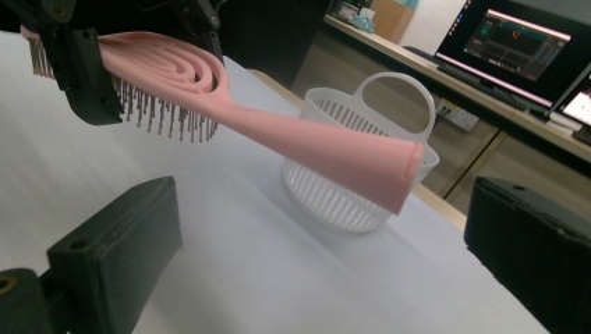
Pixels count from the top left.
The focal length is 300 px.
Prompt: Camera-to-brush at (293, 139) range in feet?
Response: 0.4

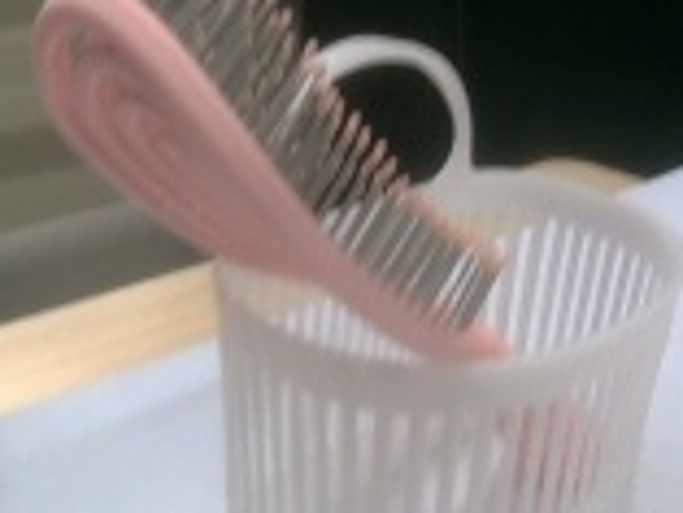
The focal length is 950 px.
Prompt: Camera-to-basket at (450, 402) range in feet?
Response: 0.7

